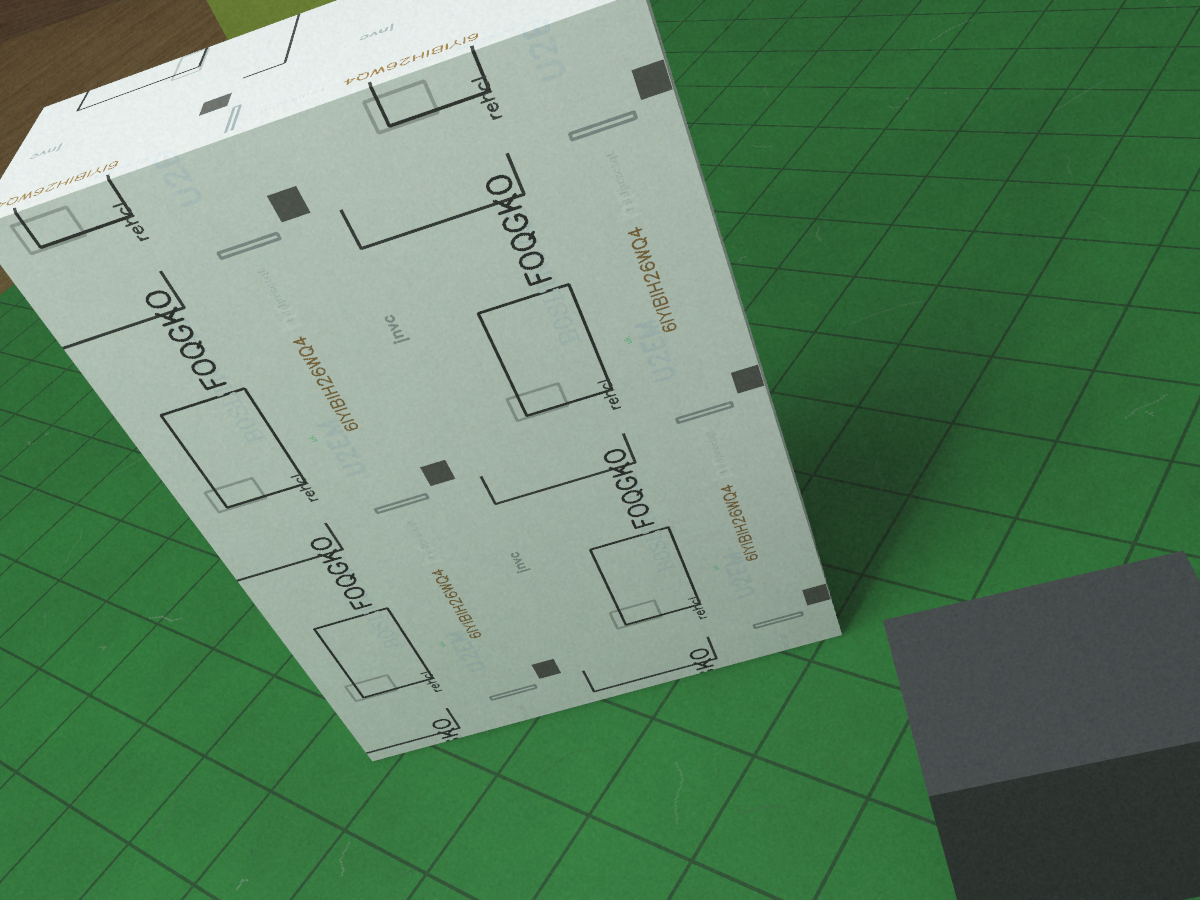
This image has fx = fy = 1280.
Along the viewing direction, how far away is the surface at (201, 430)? 12.6 inches
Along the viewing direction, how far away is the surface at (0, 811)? 17.7 inches
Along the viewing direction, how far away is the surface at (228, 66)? 11.9 inches
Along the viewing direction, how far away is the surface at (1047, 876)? 11.5 inches
